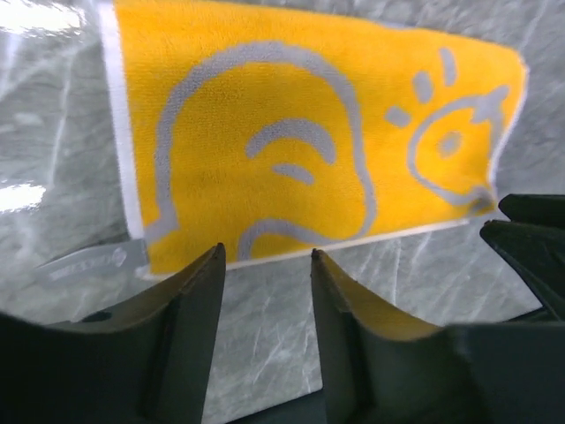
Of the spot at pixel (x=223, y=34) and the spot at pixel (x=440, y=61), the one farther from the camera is the spot at pixel (x=440, y=61).
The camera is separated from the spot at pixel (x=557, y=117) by 301 mm.
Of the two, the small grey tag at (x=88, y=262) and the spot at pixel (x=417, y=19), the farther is the spot at pixel (x=417, y=19).
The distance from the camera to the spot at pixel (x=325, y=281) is 105 mm.
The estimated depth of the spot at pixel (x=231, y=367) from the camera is 237 mm.
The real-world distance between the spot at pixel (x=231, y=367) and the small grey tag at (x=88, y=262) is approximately 121 mm.
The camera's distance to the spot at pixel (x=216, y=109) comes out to 153 mm.
